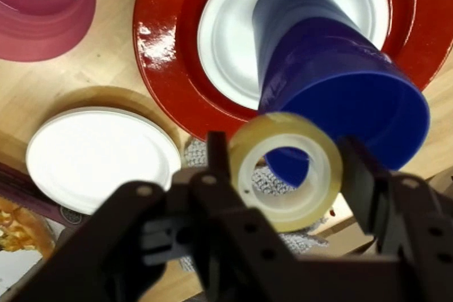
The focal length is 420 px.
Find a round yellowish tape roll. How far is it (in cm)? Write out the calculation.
Pixel: (276, 130)
Edges: (239, 130), (330, 207)
Span in the image = √((330 - 239)² + (207 - 130)²) = 119 px
Actual span ≈ 4.7 cm
Depth = focal length · actual span / span in the image = 420 · 4.7 / 119 = 16.6 cm
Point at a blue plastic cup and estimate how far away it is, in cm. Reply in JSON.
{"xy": [377, 114], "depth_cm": 25.8}
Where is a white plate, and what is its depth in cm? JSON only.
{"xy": [98, 148], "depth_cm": 42.1}
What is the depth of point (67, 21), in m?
0.319
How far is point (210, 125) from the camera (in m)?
0.385
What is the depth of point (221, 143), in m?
0.152
